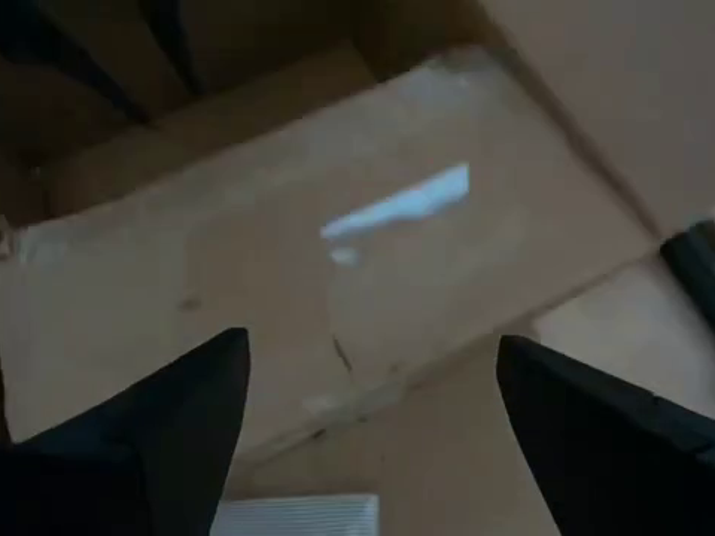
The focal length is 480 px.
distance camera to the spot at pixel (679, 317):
393 mm
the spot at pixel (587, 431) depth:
78 mm
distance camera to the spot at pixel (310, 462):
343 mm
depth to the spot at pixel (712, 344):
387 mm
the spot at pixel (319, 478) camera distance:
339 mm
